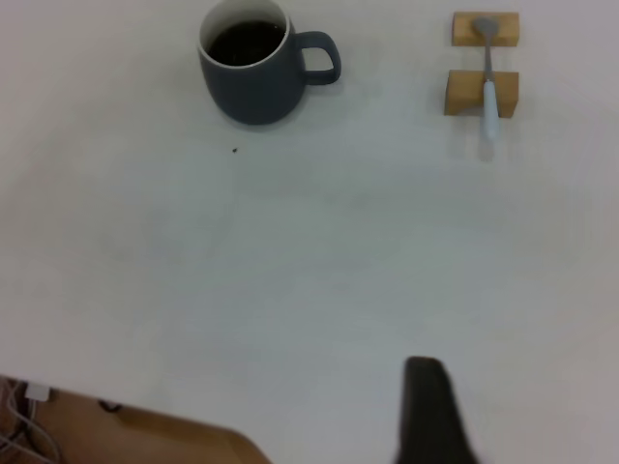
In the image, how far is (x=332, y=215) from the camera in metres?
0.519

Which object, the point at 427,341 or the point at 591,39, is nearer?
the point at 427,341

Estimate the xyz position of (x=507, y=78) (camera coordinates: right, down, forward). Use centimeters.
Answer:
(17.8, -13.9, 51.9)

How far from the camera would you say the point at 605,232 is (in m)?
0.489

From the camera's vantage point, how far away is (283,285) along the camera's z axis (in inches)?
19.66

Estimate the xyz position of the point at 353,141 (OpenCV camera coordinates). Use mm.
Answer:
(46, -89, 544)

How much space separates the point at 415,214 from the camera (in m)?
0.511

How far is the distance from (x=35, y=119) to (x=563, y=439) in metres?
0.549

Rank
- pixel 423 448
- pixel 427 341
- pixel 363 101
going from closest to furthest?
pixel 423 448 < pixel 427 341 < pixel 363 101

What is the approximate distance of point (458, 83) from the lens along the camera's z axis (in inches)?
20.61

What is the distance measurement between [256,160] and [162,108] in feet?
0.372

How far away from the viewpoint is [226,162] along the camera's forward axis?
549 mm

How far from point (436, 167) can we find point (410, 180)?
2.6 centimetres

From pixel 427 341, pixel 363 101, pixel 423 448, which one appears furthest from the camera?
pixel 363 101

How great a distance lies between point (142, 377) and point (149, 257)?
104mm

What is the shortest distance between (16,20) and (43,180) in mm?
205

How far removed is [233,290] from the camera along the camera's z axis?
1.648 ft

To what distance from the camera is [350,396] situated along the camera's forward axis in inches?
18.15

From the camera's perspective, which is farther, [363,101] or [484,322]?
[363,101]

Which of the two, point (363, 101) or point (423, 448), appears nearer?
point (423, 448)

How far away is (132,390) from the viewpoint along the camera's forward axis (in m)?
0.481

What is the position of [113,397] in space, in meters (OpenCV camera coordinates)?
(-0.154, 0.130, 0.480)

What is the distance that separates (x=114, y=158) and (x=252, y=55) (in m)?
0.163
